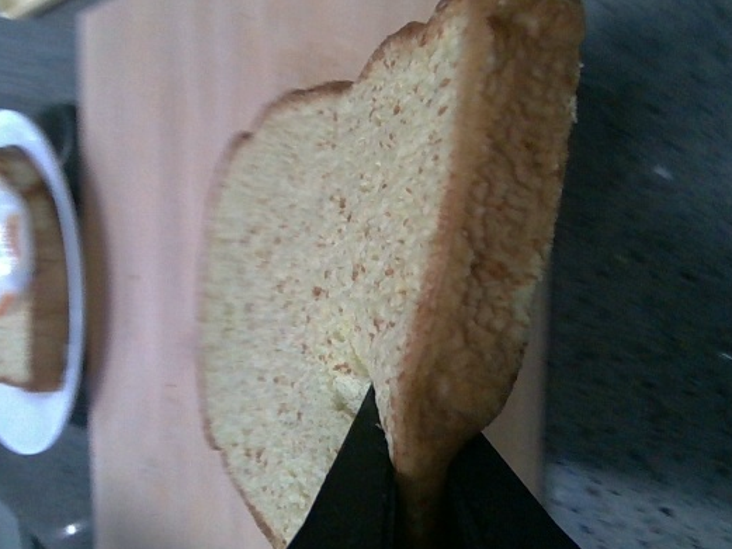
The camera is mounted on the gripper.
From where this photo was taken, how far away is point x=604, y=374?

14.4 centimeters

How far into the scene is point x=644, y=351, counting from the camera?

13.7 centimeters

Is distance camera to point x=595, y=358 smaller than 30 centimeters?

Yes

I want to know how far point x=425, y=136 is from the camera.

8.1 centimeters

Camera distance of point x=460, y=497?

7.0 centimeters

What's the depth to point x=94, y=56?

26.6 centimeters

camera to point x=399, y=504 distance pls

7.5 centimeters

